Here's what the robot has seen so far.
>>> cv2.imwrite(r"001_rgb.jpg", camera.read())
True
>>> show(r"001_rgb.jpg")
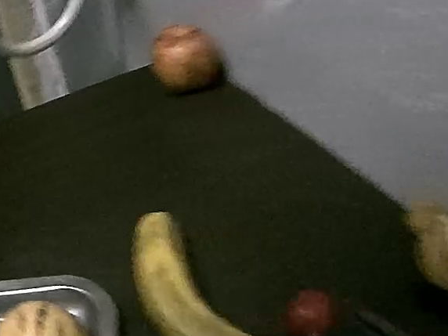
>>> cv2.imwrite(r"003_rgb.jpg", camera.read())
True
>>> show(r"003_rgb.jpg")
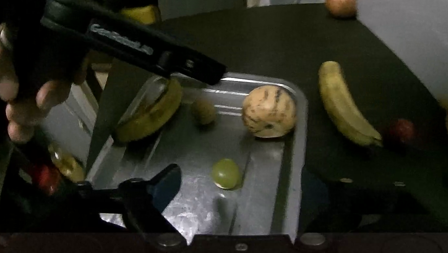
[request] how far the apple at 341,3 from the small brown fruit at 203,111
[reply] 341 millimetres
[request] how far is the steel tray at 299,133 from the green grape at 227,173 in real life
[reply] 82 millimetres
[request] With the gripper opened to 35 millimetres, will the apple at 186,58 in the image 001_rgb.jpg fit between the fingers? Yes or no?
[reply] no
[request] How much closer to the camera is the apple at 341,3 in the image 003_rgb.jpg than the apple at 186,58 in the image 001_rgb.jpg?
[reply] 126 millimetres
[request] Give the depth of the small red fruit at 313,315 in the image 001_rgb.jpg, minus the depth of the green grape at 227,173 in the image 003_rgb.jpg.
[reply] 102 millimetres
